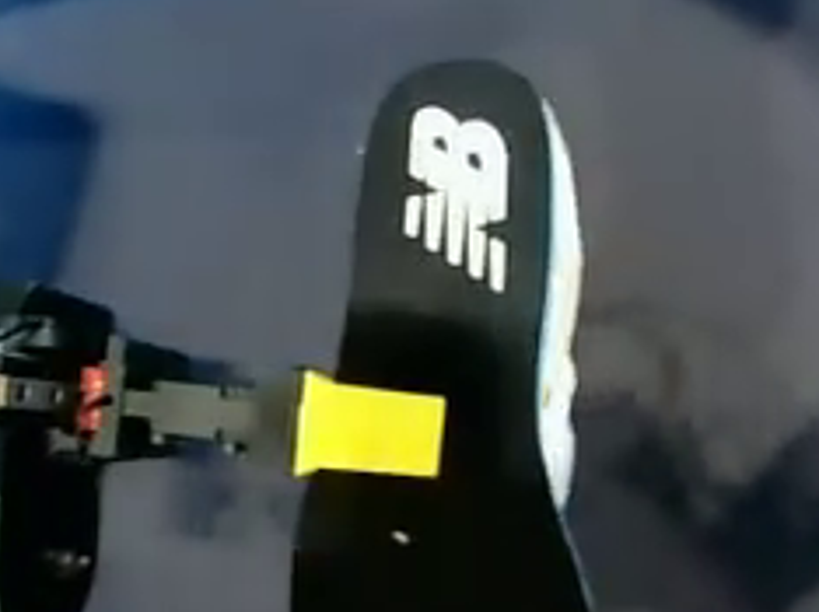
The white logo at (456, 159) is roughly 28 mm across.
